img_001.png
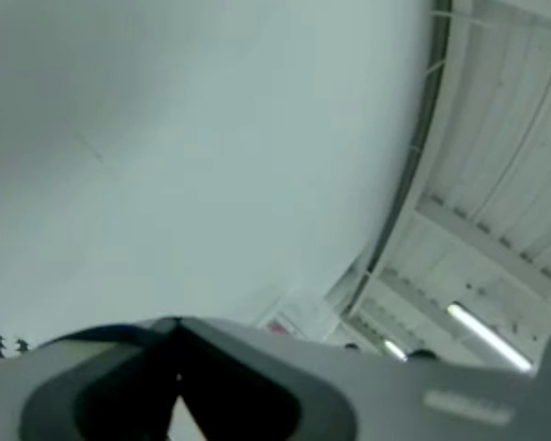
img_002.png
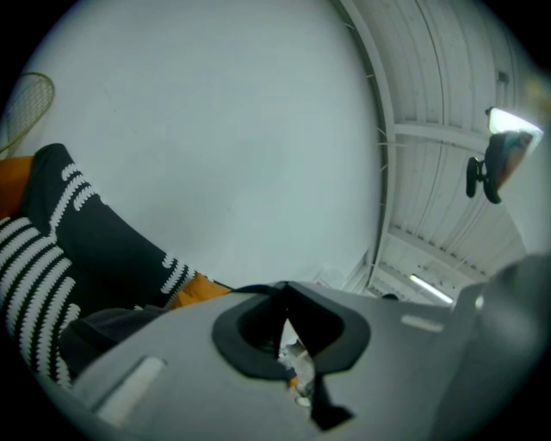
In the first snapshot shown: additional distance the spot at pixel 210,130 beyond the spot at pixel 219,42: 10.1 centimetres
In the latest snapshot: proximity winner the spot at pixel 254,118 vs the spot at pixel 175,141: the spot at pixel 175,141
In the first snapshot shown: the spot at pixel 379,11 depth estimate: 91.4 centimetres
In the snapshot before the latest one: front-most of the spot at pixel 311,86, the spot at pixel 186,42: the spot at pixel 186,42
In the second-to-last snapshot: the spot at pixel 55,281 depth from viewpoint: 43.9 centimetres
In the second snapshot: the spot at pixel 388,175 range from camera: 162.3 centimetres
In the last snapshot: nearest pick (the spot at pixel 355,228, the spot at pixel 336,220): the spot at pixel 336,220
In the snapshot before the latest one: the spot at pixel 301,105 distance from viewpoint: 79.2 centimetres
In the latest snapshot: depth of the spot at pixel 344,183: 125.5 centimetres
